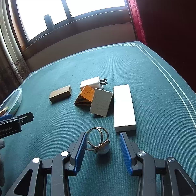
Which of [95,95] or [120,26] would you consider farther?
[120,26]

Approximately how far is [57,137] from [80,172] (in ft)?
0.257

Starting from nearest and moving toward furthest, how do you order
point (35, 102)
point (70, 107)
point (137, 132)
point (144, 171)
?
point (144, 171), point (137, 132), point (70, 107), point (35, 102)

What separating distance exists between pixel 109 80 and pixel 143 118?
0.132m

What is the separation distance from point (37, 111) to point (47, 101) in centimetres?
4.1

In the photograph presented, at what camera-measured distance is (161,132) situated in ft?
0.378

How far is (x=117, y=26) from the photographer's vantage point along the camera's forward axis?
1.963ft

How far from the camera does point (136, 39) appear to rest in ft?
1.882

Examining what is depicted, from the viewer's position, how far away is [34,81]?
1.457 ft

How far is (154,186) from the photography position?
0.112ft

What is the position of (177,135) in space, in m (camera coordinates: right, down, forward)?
(0.111, 0.050, 0.101)

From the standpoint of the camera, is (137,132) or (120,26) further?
(120,26)

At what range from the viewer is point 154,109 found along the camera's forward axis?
146 mm

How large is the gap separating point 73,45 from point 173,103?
31.24 inches

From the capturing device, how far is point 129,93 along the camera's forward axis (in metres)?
0.167

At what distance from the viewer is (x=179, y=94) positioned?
0.491ft

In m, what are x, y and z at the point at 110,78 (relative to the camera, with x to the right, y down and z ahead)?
(0.031, -0.048, 0.246)
